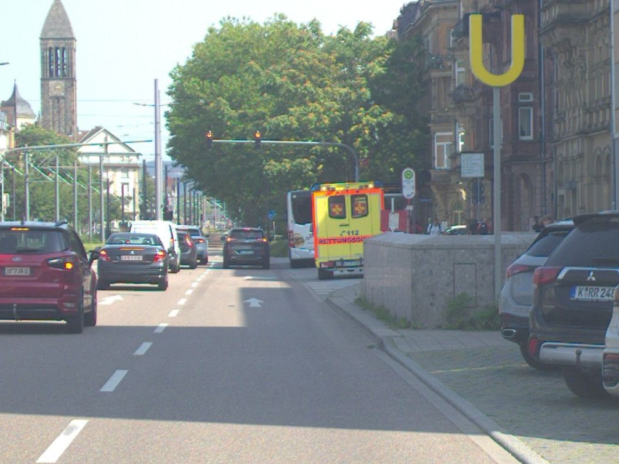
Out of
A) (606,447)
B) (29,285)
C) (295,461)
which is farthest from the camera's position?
(29,285)

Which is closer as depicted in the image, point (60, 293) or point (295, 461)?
point (295, 461)

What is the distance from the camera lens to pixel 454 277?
29878 mm

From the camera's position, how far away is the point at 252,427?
15729mm

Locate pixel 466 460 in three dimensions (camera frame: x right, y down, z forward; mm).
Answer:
(1009, 1461, 13546)

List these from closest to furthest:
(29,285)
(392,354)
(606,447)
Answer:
(606,447), (392,354), (29,285)

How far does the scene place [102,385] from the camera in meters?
19.5

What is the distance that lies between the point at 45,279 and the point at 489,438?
1536cm

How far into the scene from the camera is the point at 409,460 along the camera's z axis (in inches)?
532

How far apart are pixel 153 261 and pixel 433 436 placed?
35573 mm

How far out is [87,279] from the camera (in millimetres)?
29596

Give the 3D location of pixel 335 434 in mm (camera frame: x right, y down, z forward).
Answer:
(186, 1450, 15177)

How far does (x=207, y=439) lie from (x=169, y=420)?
59.6 inches

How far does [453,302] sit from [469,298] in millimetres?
238

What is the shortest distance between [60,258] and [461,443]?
15579 mm

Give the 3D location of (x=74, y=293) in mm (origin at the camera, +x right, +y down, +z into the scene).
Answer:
(-3270, 853, 29508)

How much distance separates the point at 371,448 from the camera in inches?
561

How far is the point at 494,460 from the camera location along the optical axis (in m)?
13.6

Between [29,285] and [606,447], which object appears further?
[29,285]

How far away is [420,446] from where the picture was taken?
14.4 metres

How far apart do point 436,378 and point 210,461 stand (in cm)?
794

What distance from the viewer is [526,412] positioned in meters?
17.0

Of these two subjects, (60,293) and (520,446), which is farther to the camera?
(60,293)
